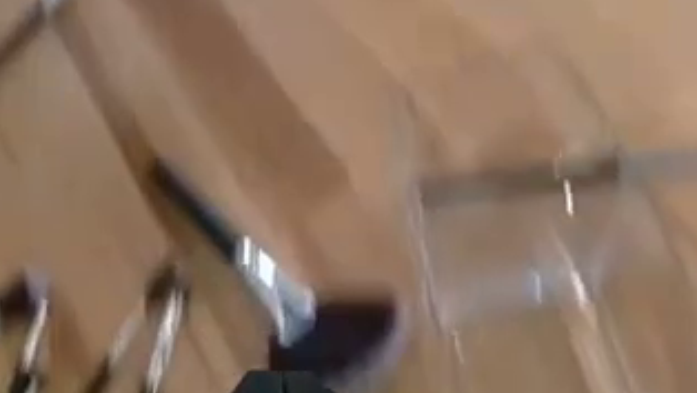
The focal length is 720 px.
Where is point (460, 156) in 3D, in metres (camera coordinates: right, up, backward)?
(0.047, 0.016, -0.331)

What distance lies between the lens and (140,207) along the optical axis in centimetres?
34.3

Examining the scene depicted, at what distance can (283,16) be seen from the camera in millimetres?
383

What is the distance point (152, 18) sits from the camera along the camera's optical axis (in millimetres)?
398

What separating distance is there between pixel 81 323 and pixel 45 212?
0.067 metres

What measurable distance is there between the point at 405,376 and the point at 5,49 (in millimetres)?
298

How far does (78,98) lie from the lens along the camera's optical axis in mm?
381

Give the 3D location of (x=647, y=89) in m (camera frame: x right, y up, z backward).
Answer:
(0.121, 0.043, -0.333)

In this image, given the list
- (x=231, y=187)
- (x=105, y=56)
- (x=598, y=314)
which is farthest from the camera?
(x=105, y=56)

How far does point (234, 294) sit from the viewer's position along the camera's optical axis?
315mm

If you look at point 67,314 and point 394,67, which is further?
point 394,67

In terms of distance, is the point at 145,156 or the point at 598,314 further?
the point at 145,156

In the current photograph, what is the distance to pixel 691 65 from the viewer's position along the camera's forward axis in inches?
13.21

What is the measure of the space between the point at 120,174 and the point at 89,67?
75mm

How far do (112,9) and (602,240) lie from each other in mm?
283

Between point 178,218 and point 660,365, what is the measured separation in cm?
20.8

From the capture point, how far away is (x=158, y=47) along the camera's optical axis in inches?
15.24

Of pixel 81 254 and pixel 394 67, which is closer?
pixel 81 254

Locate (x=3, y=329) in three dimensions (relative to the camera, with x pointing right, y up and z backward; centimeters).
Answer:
(-16.6, -6.3, -32.1)

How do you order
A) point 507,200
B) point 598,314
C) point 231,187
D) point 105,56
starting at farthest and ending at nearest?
point 105,56
point 231,187
point 507,200
point 598,314

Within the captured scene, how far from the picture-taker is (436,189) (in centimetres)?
32.5

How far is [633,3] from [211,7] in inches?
7.94

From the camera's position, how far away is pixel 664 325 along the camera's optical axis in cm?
28.6
